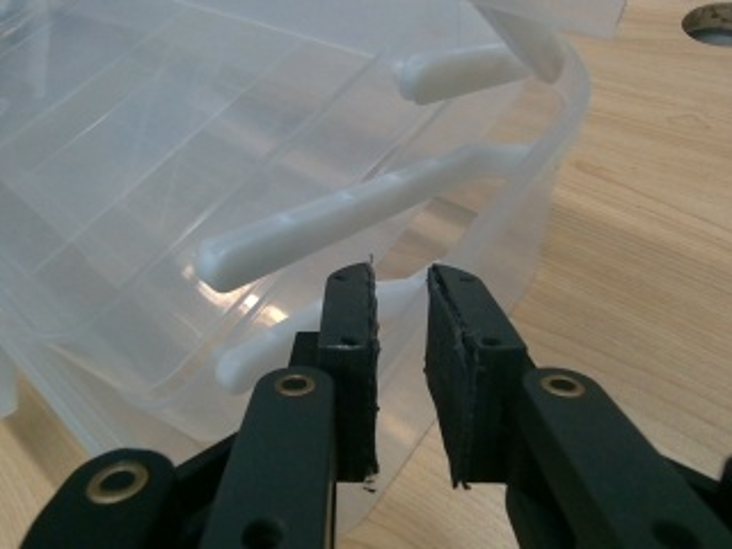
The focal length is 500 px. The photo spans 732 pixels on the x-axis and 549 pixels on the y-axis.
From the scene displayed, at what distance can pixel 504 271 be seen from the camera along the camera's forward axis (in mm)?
206

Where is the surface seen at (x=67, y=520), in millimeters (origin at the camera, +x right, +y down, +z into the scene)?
(-31, 25, 50)

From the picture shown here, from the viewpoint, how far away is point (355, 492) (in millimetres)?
189

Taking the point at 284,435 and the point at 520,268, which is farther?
the point at 520,268

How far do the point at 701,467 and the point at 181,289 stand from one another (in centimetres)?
24.5

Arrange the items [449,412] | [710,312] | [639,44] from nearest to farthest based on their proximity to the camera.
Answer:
[449,412] → [710,312] → [639,44]

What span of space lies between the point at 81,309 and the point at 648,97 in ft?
1.141

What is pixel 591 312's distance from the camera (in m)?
0.223

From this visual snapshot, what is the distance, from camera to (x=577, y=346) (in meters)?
0.215

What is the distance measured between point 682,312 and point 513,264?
0.077 meters

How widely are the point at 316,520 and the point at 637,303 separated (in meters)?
0.214

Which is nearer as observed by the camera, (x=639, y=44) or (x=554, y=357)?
(x=554, y=357)

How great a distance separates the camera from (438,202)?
272 mm

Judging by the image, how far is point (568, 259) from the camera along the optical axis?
241mm

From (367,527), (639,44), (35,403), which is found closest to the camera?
(367,527)

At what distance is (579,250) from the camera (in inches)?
9.54

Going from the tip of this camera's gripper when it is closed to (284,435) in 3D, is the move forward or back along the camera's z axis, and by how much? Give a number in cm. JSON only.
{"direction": "back", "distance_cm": 5.2}

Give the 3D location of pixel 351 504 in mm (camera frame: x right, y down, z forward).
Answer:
(-6, 87, 188)

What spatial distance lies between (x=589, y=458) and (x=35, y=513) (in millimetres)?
244

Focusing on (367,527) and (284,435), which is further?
(367,527)

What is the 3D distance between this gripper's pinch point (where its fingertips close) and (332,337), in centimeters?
3.6

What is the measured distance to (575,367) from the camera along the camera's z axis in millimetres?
210

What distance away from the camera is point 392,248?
261mm

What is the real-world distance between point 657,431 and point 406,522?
0.102 m

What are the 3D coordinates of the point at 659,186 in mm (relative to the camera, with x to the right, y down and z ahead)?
(151, -45, 255)

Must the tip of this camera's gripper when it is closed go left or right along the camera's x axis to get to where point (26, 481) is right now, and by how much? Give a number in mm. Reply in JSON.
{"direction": "left", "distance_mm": 161}

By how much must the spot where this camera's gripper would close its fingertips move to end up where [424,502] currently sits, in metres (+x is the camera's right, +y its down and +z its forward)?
(0.015, 0.081, 0.078)
